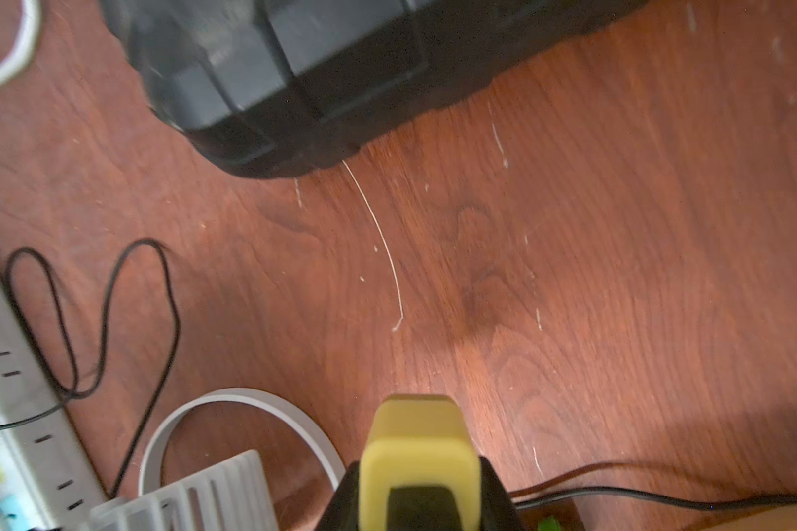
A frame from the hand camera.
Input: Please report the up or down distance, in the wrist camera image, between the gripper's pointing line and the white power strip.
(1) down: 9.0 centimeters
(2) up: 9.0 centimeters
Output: (1) down: 9.0 centimeters
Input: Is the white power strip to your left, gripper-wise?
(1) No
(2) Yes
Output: (2) Yes
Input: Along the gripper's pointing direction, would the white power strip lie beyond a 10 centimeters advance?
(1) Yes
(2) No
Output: (2) No
